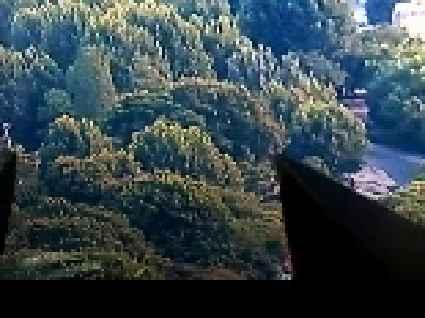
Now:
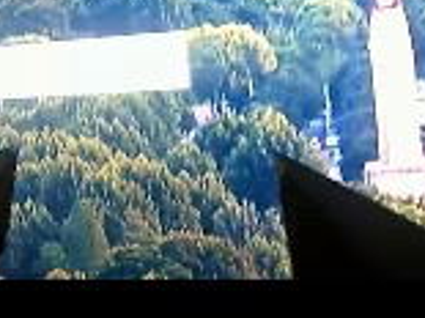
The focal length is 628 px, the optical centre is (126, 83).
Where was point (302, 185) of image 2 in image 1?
on the gripper
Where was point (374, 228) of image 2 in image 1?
on the gripper
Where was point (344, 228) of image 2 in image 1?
on the gripper
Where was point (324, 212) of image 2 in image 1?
on the gripper
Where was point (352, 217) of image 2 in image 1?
on the gripper
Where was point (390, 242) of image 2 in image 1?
on the gripper
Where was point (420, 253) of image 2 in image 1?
on the gripper
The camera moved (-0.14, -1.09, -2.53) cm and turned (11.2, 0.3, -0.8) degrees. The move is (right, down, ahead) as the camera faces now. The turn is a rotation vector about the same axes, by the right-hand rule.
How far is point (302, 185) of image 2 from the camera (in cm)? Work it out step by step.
Same point in image 1: it moves with the camera, so can't triangulate
Depth by eye ≈ 13.7 cm
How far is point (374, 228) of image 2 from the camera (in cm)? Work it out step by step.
Same point in image 1: it moves with the camera, so can't triangulate
Depth by eye ≈ 11.0 cm
